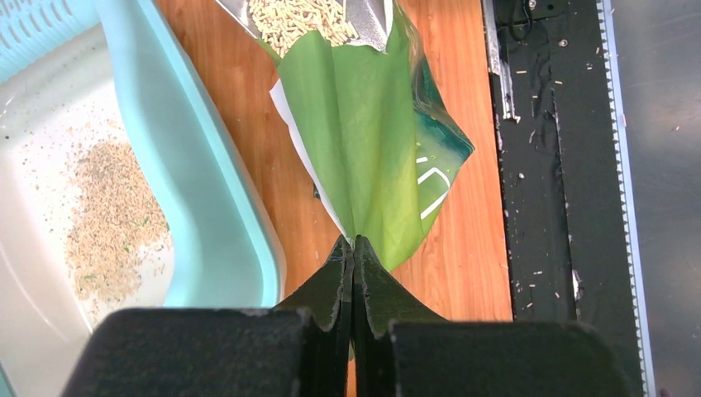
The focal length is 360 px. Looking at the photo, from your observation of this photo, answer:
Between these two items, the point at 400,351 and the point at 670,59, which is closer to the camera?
the point at 400,351

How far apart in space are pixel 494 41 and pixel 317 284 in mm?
401

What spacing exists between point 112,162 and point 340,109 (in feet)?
1.397

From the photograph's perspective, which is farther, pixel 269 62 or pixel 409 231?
pixel 269 62

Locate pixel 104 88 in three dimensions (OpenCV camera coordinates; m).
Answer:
(-0.330, -0.148, 0.461)

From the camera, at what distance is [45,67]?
1.526 ft

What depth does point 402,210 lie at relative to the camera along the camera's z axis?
19.4 centimetres

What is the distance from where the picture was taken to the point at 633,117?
0.372 metres

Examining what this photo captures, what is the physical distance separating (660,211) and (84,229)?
67.5cm

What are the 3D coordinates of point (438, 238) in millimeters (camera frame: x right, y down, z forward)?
(91, 41, 400)

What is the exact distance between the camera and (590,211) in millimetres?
375

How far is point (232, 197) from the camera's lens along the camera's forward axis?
328 millimetres

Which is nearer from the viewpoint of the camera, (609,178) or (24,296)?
(609,178)

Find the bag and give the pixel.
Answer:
(364, 140)

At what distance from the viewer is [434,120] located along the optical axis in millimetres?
215

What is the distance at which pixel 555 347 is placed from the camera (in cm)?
3.1

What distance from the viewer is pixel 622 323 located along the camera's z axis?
0.367 m

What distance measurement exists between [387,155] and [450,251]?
24.4 cm
